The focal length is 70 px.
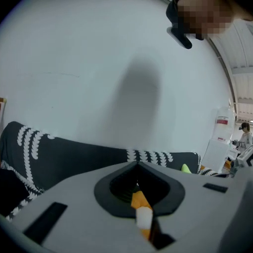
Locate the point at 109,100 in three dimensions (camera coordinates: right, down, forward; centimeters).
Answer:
(-7.9, -11.7, 32.9)

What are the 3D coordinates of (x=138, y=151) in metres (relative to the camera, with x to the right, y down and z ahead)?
(0.062, 0.132, 0.377)

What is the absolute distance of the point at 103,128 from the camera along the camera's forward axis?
344mm

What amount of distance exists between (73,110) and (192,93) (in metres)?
0.78

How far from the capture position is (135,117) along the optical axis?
0.37 meters

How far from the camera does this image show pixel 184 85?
0.40 m

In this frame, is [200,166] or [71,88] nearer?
[71,88]

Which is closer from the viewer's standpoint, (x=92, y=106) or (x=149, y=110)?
(x=92, y=106)

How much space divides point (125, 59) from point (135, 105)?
252 millimetres

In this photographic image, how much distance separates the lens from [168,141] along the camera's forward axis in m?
0.44

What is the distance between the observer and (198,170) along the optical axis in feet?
1.51

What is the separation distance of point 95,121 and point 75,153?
16.1cm

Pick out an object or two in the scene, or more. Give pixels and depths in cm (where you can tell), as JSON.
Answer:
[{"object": "flower pillow", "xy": [142, 210]}, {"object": "white wall", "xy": [100, 73], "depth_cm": 29.8}]

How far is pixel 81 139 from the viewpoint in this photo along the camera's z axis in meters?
0.33

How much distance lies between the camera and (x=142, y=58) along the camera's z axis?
0.32 meters

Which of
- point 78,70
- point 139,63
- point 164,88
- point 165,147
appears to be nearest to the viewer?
point 78,70

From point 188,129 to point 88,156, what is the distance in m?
0.69

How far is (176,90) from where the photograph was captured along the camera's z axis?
0.39 metres
